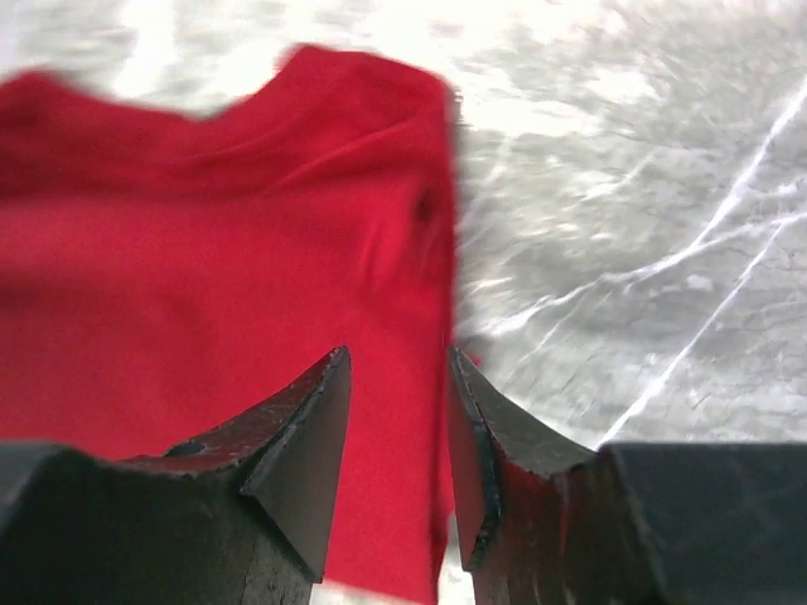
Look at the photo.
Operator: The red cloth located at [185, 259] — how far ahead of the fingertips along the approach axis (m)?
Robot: 0.074 metres
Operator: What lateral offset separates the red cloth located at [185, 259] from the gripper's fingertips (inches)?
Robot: 3.8 inches left
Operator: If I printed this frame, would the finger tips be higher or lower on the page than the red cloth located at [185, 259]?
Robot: lower
